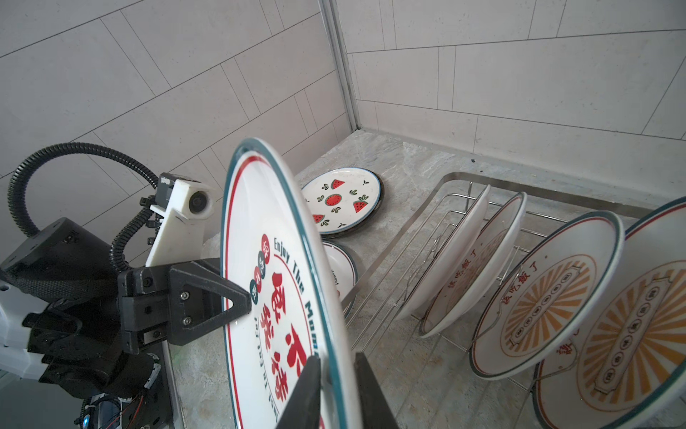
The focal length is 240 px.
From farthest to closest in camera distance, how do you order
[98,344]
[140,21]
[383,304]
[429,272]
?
[140,21] > [383,304] > [98,344] > [429,272]

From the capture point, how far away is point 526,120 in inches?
17.86

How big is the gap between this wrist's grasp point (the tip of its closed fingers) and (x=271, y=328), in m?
0.077

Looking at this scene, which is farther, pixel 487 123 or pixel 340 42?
pixel 340 42

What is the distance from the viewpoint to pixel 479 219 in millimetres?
221

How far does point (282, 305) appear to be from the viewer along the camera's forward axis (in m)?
0.142

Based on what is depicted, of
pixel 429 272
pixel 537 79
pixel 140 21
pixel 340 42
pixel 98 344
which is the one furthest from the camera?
pixel 340 42

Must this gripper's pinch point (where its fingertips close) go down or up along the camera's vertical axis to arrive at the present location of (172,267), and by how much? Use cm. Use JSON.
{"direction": "up", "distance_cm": 2.2}

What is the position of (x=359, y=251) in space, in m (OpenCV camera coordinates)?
(0.055, 0.038, 0.462)

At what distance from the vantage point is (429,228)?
447 mm

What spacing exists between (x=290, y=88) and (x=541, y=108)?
577 mm

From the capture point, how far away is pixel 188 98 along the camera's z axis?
55.6 cm

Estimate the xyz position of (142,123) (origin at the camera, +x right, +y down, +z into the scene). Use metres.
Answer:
(-0.410, -0.222, 0.525)

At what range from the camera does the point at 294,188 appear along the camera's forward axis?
0.287 feet

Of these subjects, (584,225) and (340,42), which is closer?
(584,225)

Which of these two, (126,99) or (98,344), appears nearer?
(98,344)

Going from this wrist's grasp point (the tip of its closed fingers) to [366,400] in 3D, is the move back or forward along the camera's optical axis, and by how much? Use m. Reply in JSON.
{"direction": "back", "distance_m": 0.025}

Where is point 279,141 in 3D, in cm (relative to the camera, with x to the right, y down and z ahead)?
(-15.3, -25.2, 72.1)

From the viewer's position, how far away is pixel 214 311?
0.760ft

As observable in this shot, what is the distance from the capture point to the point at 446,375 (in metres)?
0.297

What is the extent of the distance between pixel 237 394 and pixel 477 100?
617mm

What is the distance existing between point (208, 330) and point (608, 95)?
604 millimetres

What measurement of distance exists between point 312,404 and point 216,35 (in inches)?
27.76

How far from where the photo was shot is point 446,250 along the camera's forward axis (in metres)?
0.221

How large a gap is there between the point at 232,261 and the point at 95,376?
318mm

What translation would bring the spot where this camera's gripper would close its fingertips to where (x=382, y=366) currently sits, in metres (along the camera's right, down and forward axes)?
(0.072, 0.120, 0.230)
